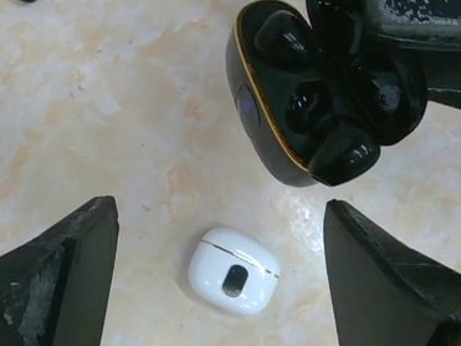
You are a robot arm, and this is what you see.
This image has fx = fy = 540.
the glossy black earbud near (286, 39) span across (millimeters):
17
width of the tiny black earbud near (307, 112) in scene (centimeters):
1.2
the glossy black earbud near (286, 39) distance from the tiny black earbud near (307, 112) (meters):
0.021
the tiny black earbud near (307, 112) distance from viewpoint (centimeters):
14.7
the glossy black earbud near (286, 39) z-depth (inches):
5.8
